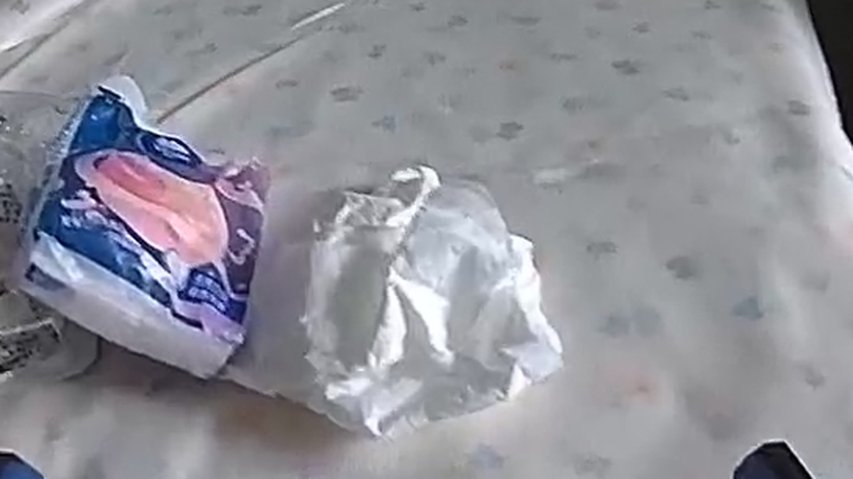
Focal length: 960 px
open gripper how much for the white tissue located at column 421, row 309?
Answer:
54 millimeters
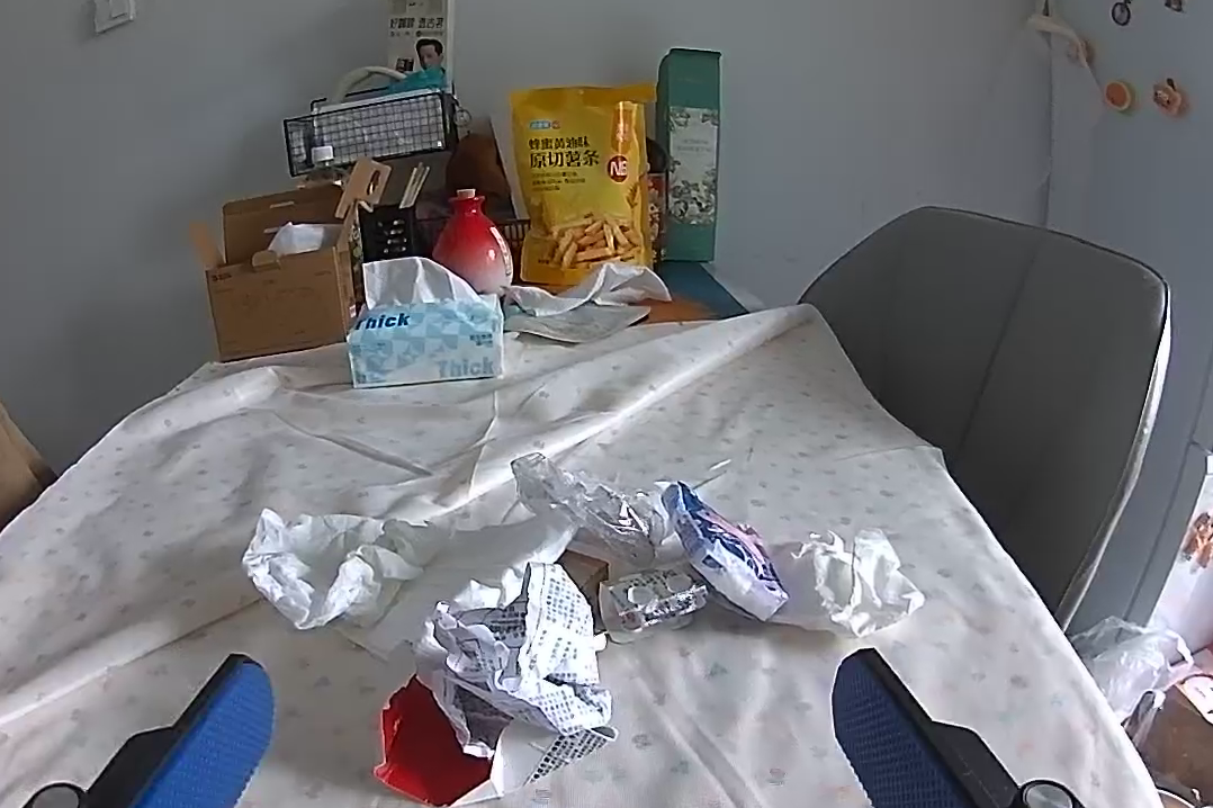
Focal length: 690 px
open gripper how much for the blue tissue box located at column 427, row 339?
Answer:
72 millimeters
